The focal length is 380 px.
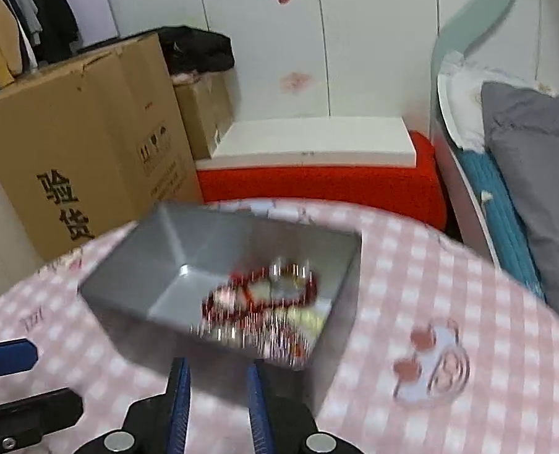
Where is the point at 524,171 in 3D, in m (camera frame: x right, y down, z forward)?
(0.577, -0.145, 0.757)

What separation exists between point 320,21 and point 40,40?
92.3cm

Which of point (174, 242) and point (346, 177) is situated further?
point (346, 177)

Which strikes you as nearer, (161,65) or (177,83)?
(161,65)

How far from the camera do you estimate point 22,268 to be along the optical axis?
945 millimetres

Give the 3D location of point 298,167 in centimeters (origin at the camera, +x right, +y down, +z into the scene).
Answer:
(5.8, -17.8, 113.5)

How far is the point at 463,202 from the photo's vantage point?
946 mm

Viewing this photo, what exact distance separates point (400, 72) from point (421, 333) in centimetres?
120.4

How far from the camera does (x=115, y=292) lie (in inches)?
8.98

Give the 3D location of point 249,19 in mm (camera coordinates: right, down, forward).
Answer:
(-74, -715, 1176)

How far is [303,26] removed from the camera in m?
1.17

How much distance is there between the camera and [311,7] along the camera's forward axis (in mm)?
1125

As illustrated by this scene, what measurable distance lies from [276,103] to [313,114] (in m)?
0.14

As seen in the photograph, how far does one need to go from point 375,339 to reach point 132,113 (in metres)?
0.74

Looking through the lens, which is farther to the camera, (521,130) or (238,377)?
(521,130)

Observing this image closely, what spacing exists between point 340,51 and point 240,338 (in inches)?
47.80

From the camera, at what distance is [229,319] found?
0.24 m

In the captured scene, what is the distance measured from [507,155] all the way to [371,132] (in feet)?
1.60

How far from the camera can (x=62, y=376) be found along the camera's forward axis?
0.22 m

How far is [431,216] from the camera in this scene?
1.12 m

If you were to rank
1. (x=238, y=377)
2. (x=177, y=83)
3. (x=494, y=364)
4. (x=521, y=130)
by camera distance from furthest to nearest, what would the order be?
(x=177, y=83)
(x=521, y=130)
(x=494, y=364)
(x=238, y=377)

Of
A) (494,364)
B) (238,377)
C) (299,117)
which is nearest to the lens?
(238,377)

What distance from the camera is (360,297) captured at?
25.8 centimetres
